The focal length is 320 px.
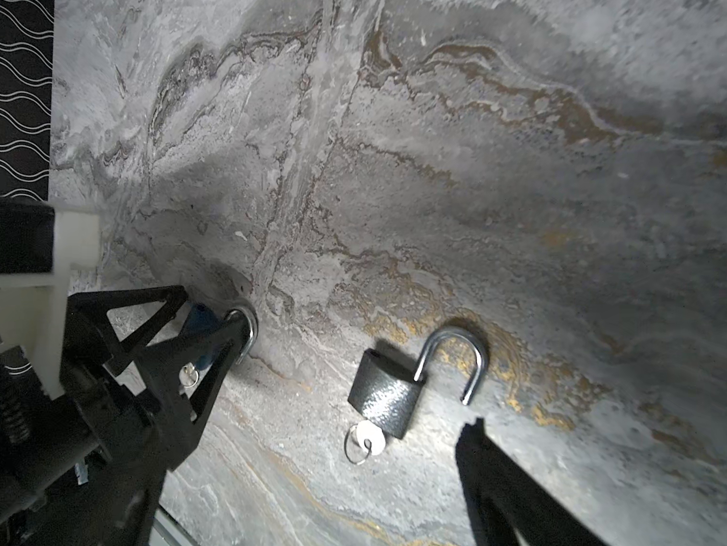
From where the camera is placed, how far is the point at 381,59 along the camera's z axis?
0.567ft

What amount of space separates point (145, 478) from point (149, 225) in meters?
0.290

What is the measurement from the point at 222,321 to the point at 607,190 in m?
0.204

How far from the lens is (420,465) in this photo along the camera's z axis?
166 mm

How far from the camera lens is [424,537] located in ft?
0.542

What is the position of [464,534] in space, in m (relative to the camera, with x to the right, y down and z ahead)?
(0.043, 0.108, 0.156)

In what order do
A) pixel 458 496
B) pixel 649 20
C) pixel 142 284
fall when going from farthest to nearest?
pixel 142 284 > pixel 458 496 > pixel 649 20

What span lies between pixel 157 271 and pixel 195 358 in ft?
0.532

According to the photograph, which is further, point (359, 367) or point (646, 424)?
point (359, 367)

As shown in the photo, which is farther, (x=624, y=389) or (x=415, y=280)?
(x=415, y=280)

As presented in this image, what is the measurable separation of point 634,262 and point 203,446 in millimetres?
290

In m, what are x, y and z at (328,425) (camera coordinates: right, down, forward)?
(-0.023, 0.084, 0.191)

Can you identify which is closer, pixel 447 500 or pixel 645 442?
pixel 645 442

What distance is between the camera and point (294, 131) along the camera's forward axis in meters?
0.202

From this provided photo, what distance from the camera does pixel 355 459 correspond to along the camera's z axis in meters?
0.183

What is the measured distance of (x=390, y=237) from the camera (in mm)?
172

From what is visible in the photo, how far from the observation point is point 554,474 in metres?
0.140

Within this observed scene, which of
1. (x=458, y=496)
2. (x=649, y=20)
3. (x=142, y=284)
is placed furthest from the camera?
(x=142, y=284)

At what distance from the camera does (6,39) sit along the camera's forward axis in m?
0.453

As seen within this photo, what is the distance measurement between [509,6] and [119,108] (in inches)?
15.69

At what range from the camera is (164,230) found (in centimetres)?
28.1

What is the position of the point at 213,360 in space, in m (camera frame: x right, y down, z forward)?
(-0.106, 0.058, 0.214)
